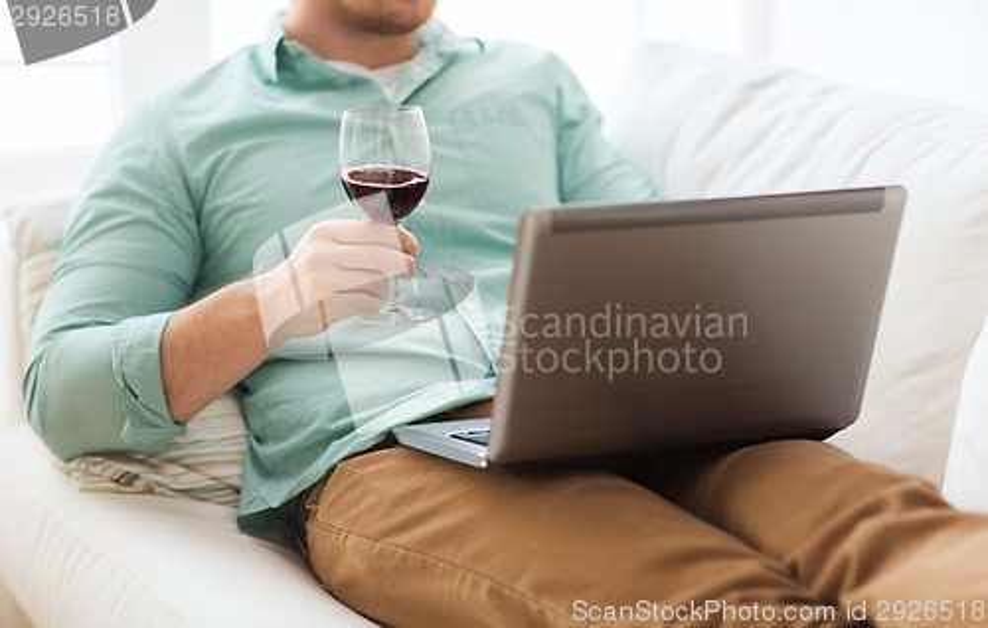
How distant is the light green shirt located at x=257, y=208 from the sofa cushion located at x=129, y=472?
30 cm.
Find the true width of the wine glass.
7 cm.
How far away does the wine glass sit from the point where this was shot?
181 cm.
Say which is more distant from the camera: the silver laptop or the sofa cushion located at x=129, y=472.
The sofa cushion.
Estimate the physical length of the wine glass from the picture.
19 cm.
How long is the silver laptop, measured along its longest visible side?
42 cm.
